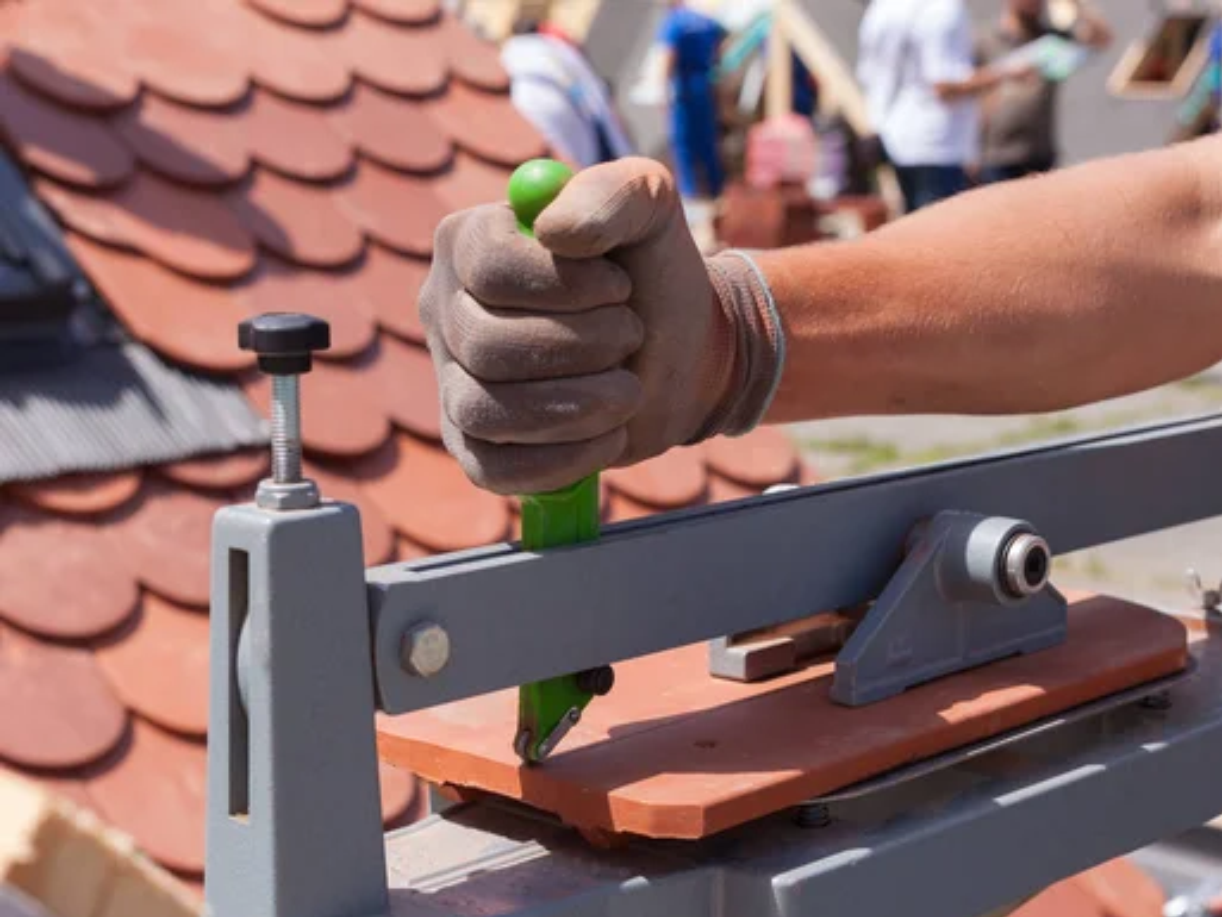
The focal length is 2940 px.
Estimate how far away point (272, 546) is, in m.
0.947
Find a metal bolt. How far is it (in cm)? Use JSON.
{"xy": [287, 408], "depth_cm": 97.1}
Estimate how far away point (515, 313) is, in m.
1.016
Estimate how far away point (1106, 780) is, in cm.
114.1
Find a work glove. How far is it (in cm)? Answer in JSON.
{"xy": [591, 332], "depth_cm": 101.5}
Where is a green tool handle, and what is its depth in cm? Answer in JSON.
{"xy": [584, 494], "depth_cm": 104.4}
